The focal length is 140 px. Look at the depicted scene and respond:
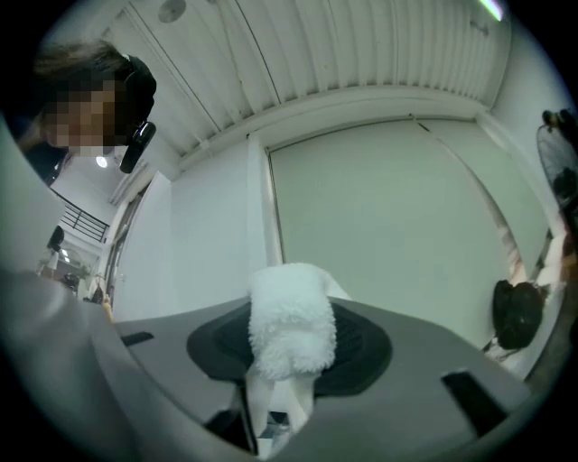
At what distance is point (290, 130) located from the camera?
114.1 cm

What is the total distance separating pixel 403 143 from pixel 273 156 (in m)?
1.20

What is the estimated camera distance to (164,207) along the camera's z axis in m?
1.14

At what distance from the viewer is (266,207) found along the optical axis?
760 mm

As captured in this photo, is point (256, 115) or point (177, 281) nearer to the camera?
point (177, 281)

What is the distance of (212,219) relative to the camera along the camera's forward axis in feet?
2.66

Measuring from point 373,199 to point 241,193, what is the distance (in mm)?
829

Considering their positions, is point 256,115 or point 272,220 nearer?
point 272,220

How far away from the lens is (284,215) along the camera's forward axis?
857mm

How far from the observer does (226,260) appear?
0.65m

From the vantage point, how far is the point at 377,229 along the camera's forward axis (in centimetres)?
66.8

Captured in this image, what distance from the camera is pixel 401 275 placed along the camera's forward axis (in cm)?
54.1

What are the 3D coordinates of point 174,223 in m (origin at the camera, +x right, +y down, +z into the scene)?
(-0.968, -0.038, 0.941)

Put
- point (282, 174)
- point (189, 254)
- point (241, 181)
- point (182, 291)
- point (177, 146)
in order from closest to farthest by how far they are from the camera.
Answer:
1. point (182, 291)
2. point (189, 254)
3. point (241, 181)
4. point (282, 174)
5. point (177, 146)

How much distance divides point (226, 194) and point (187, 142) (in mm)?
1121

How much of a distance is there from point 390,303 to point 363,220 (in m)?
0.45

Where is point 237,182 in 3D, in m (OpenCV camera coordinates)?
(-0.376, -0.321, 0.903)
